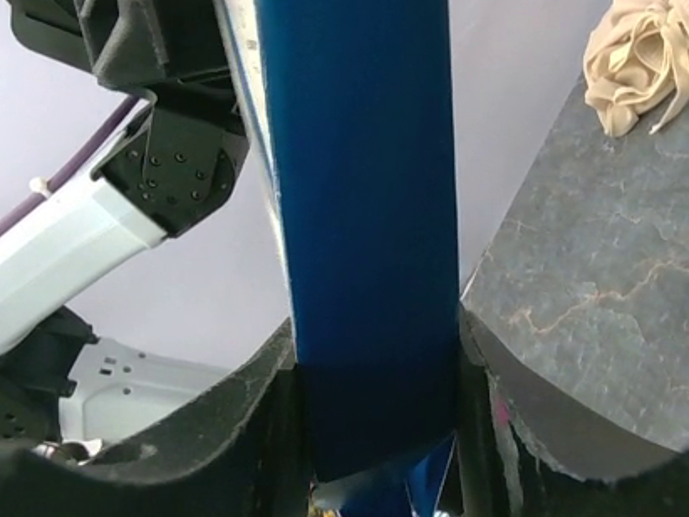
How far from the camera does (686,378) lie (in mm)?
382

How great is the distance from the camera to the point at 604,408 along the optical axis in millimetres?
445

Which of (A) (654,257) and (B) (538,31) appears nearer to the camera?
(A) (654,257)

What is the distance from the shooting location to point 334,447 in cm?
11.8

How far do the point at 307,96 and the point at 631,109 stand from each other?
49.4 cm

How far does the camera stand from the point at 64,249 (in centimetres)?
39.4

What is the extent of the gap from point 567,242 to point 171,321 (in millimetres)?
499

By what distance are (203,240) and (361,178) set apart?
711 millimetres

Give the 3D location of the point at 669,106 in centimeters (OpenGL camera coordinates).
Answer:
(24.6, 11.5, -47.2)

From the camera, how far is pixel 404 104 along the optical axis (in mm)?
101

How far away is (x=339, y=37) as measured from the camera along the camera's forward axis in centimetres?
9.7

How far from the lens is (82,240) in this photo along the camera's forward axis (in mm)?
387

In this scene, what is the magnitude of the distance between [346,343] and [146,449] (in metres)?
0.043

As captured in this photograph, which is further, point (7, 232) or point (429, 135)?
point (7, 232)

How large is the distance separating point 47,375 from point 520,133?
0.553 meters

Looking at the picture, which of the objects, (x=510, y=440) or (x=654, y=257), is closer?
(x=510, y=440)

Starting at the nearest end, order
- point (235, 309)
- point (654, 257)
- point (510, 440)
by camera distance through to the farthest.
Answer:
point (510, 440)
point (654, 257)
point (235, 309)

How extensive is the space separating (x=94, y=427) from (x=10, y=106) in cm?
40.9

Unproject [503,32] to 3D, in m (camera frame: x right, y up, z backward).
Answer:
(0.179, 0.254, -0.715)

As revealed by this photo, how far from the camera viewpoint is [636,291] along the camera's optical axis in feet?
1.498

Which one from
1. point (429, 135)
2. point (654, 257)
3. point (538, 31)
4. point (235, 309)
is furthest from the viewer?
point (235, 309)

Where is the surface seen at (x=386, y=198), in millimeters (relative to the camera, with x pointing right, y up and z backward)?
(7, 10, -105)

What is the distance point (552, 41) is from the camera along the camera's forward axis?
28.36 inches
